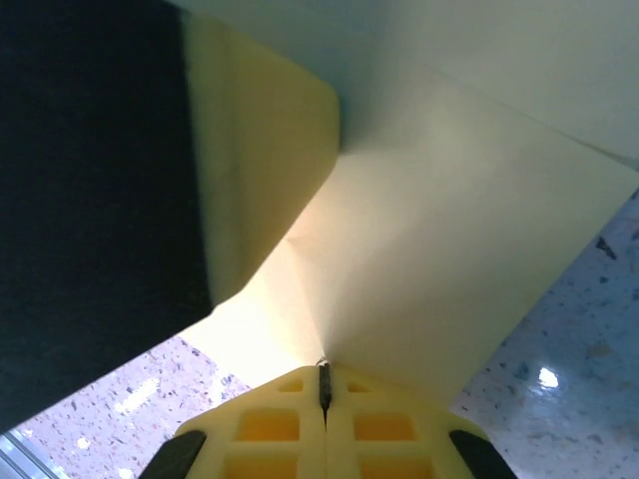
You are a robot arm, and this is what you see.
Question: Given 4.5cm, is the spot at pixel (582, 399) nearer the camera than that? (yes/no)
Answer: No.

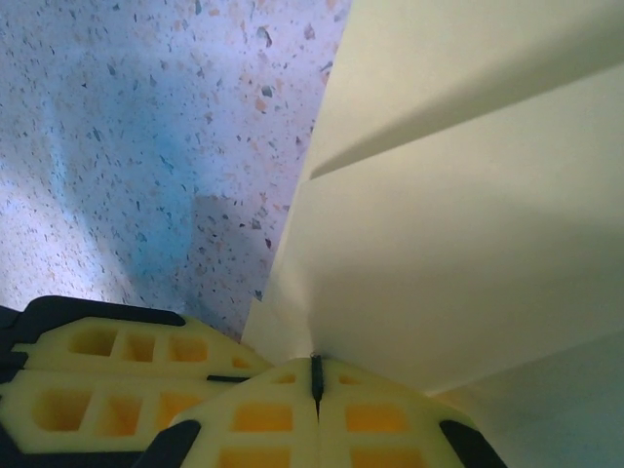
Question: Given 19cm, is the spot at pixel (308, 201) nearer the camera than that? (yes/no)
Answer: Yes.

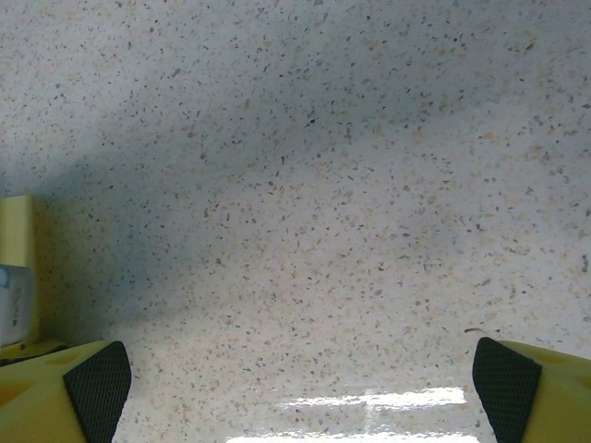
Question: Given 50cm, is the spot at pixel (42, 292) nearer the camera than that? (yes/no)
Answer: Yes.

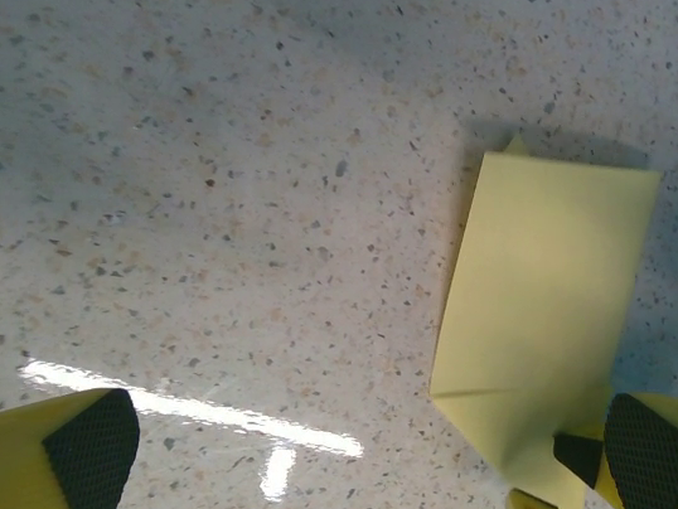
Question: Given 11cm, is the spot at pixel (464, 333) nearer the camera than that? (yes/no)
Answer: No.

